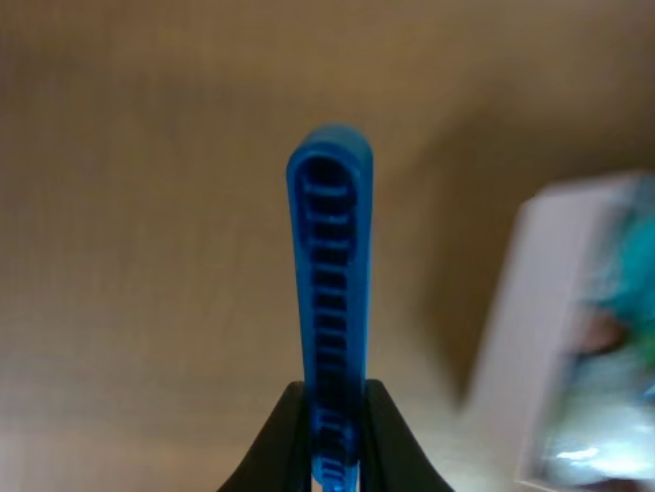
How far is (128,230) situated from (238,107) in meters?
0.12

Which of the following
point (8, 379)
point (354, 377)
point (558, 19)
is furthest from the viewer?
point (558, 19)

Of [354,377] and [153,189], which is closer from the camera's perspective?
[354,377]

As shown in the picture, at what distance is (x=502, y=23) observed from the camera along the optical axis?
0.35 m

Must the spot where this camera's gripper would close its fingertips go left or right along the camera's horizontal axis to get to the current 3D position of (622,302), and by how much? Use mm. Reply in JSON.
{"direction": "right", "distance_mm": 174}

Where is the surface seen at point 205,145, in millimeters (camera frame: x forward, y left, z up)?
(331, 90, 74)

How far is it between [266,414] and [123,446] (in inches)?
4.21

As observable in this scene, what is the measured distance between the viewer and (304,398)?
84 millimetres

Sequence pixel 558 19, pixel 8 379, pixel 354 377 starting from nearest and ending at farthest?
pixel 354 377 < pixel 8 379 < pixel 558 19

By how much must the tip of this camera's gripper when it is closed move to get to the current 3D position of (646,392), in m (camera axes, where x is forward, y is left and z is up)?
(0.146, -0.177, -0.049)

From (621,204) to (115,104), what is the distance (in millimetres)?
348

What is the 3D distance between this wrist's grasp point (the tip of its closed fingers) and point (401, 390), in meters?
0.27

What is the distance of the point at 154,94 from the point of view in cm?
32.7

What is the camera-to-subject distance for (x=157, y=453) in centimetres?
33.2

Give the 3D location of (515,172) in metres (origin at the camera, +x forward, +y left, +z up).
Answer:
(0.350, -0.151, 0.059)

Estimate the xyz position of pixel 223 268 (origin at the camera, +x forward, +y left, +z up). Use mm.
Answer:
(333, 78, -17)

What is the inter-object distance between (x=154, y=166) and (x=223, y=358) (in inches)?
5.95

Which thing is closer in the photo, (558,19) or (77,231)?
(77,231)

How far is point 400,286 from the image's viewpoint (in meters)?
0.34

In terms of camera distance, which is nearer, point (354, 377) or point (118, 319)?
point (354, 377)

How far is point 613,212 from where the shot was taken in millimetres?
264

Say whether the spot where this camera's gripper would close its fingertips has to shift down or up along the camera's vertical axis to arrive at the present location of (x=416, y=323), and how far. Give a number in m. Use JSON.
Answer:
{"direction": "down", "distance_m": 0.027}

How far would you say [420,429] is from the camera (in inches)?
13.73

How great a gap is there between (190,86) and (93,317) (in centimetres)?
18.3

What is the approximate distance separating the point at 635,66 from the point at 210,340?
0.41 m

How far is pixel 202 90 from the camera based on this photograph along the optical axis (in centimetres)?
33.0

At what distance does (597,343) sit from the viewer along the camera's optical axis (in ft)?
0.85
